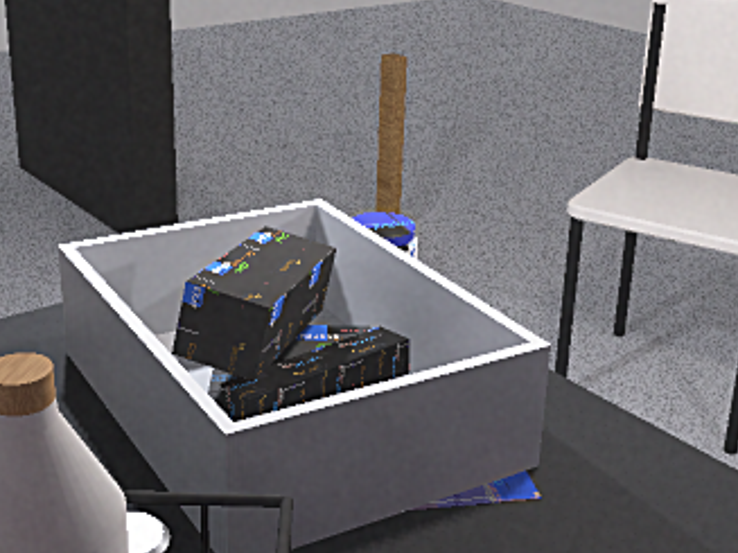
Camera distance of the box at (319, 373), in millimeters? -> 1002 mm
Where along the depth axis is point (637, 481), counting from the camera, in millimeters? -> 1002 mm
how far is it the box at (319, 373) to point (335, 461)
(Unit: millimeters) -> 129 mm
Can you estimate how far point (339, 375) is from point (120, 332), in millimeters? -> 197 mm
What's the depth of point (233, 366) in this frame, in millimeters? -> 984 mm
